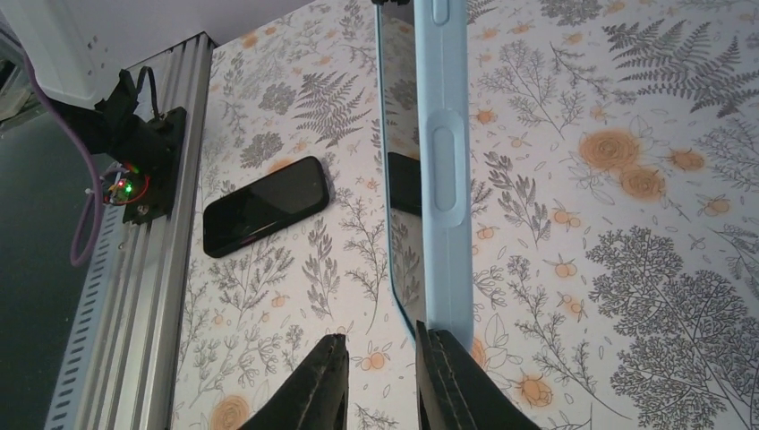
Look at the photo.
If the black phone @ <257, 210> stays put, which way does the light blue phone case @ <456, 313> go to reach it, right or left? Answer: Left.
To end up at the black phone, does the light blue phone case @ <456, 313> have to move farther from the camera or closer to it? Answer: Farther.
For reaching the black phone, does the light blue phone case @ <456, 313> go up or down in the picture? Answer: Up.
